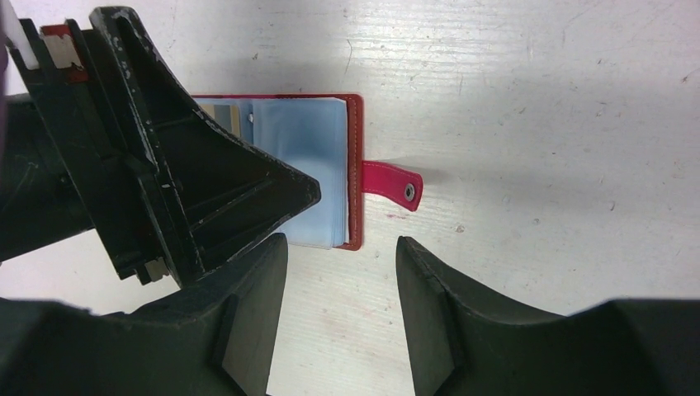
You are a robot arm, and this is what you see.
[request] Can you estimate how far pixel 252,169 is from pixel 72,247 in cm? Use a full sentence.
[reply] In the real scene, pixel 72,247 and pixel 252,169 are separated by 31.2 cm, point to point.
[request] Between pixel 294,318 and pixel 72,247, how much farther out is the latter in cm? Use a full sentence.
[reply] Relative to pixel 294,318, pixel 72,247 is further back by 6.9 cm.
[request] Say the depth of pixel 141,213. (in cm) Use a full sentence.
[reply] The z-distance from the camera to pixel 141,213 is 13.4 cm.
